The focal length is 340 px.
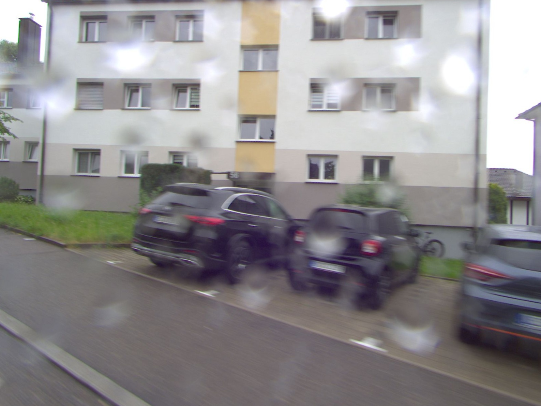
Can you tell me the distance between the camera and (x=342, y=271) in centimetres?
498

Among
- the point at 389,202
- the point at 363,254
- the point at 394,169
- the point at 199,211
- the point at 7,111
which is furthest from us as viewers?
the point at 7,111

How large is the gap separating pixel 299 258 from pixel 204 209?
1.66 m

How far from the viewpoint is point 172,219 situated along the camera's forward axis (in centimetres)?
546

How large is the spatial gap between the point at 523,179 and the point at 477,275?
124ft

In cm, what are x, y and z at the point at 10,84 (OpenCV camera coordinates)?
(-1404, -616, 1929)

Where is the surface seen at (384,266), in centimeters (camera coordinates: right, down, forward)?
(168, 89, 483)

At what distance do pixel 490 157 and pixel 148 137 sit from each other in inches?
529

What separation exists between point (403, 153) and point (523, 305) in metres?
10.2

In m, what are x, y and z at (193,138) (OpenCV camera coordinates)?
(-3.12, -2.52, 14.07)

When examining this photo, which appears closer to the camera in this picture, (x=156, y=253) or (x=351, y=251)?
(x=351, y=251)

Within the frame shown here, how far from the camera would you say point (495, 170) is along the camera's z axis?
123 feet

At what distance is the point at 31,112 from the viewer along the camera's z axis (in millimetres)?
19043

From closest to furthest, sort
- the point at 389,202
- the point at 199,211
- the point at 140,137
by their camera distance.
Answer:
the point at 199,211, the point at 389,202, the point at 140,137

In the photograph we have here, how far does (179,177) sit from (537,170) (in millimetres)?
19679

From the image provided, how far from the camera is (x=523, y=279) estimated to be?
10.9ft

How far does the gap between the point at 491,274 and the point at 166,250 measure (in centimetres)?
442

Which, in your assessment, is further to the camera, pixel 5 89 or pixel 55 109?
pixel 5 89

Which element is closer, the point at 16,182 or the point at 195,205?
the point at 195,205

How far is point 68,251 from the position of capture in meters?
6.91

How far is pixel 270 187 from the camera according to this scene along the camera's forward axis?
13720 millimetres

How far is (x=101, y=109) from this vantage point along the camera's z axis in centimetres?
1493

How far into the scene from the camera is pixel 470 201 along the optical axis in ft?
39.9
